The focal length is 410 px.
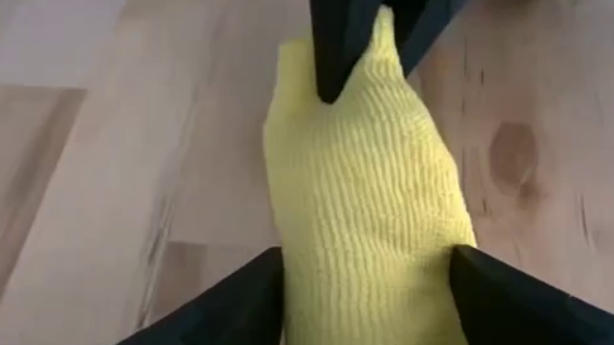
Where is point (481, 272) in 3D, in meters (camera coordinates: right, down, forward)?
(0.037, 0.021, 0.085)

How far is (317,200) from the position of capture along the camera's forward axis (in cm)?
10.0

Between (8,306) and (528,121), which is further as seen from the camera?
(528,121)

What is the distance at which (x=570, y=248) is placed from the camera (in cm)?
12.1

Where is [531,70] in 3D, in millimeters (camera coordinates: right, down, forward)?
(88, -40, 157)

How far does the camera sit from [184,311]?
0.229 feet

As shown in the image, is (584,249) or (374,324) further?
(584,249)

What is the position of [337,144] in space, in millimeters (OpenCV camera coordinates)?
(8, -7, 102)

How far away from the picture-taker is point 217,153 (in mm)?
143

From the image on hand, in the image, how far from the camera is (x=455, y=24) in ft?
0.56

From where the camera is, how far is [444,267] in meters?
0.10

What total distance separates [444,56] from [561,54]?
0.156 feet

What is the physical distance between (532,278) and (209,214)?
0.305 feet

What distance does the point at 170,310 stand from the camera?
0.384ft

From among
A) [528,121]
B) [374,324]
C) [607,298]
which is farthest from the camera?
[528,121]

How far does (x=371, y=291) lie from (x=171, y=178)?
0.08m

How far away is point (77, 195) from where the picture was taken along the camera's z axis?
0.14 metres

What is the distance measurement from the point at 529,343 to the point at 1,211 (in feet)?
0.50

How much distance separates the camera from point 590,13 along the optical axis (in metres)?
0.17

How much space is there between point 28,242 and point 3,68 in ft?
0.25

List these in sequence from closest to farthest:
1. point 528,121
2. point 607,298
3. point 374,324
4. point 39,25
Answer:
1. point 374,324
2. point 607,298
3. point 528,121
4. point 39,25

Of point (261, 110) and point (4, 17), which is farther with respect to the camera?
point (4, 17)

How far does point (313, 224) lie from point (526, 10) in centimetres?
14.4
